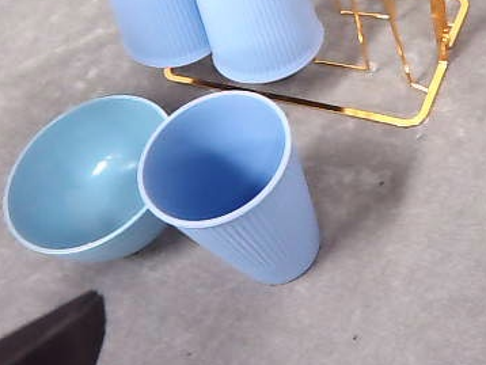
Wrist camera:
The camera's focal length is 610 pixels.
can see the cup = Yep
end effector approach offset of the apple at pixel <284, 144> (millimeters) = Not visible
